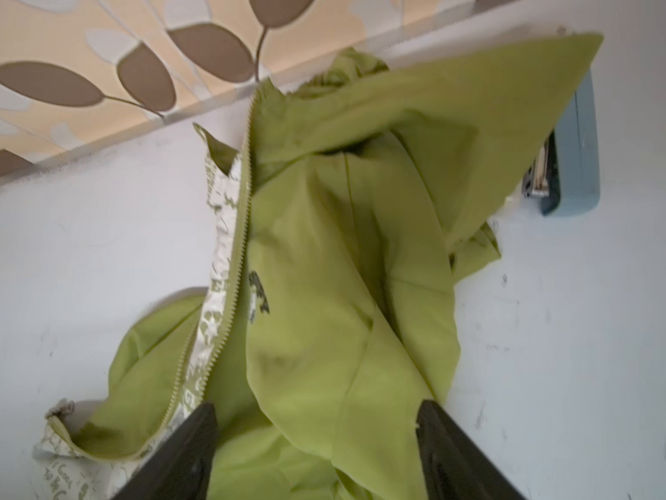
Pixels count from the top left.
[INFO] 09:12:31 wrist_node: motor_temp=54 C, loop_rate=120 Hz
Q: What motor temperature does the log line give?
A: 54 C
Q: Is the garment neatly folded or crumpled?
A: It is crumpled.
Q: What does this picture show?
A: A crumpled green zip-up garment lies on a white surface beside a blue-grey object, with two dark gripper fingers at the bottom edge.
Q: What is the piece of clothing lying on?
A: A white surface
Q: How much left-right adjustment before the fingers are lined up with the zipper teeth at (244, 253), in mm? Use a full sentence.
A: Measured sideways from the fingers, the position of the zipper teeth at (244, 253) is 62mm to the left.
